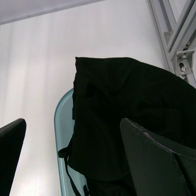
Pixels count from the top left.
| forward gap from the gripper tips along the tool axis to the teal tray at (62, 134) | 9 centimeters |
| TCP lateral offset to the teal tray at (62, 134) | left: 3 centimeters |
